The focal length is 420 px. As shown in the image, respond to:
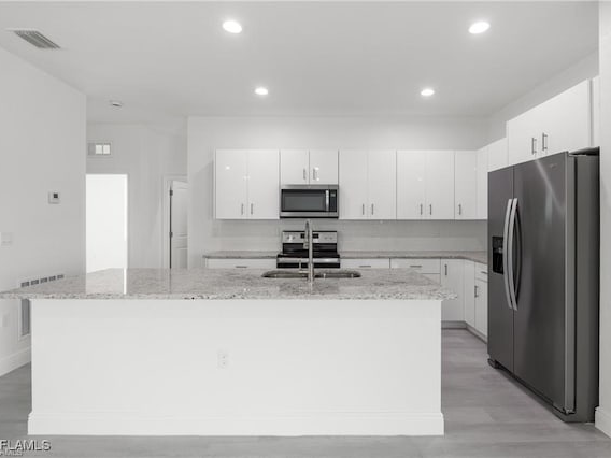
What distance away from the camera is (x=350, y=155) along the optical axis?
17.0ft

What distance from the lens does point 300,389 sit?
2.50 metres

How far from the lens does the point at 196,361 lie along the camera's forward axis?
2.52 m

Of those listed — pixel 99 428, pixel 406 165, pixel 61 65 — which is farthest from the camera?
pixel 406 165

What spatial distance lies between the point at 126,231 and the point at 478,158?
17.1ft

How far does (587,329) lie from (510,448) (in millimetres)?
891

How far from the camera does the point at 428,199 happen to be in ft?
17.1

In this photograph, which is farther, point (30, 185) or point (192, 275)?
point (30, 185)

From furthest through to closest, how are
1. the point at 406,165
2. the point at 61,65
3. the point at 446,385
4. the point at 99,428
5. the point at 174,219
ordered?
the point at 174,219, the point at 406,165, the point at 61,65, the point at 446,385, the point at 99,428

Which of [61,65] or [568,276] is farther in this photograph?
[61,65]

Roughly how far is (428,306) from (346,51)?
2162 millimetres

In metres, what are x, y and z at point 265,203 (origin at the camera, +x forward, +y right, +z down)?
(5.23, -0.50, -0.31)

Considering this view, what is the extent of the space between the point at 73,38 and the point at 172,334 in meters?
2.44

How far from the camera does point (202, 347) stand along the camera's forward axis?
251 centimetres

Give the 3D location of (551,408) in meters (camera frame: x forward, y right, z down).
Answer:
(2.77, 1.66, 1.21)

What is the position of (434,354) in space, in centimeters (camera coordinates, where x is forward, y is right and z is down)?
(246, 76, 74)

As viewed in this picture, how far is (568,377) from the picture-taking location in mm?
2552

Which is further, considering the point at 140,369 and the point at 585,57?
the point at 585,57

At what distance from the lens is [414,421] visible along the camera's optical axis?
2458 millimetres

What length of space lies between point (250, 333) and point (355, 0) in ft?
7.16

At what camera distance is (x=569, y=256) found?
100 inches

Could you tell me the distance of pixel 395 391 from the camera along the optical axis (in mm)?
2476

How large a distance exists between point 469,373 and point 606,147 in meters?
2.05
